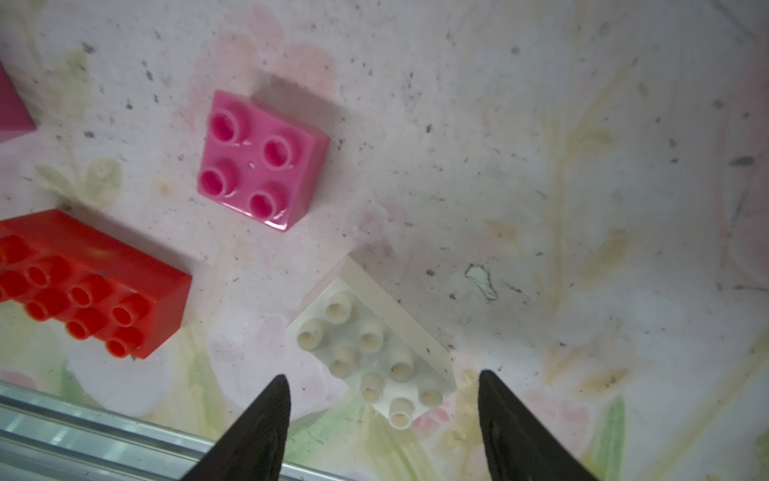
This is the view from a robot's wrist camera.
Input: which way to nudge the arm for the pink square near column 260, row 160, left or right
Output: left
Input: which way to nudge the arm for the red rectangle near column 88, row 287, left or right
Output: left
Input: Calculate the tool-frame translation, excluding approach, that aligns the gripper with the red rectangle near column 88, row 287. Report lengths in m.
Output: left 0.109, up 0.028
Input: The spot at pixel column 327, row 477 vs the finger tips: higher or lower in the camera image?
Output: lower
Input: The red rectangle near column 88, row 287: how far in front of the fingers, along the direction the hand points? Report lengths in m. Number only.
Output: 0.017
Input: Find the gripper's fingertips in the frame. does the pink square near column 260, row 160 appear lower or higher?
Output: higher
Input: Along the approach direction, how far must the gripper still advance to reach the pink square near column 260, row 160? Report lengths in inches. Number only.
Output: 0.8
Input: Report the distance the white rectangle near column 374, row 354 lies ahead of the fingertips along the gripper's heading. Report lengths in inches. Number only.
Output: 0.4
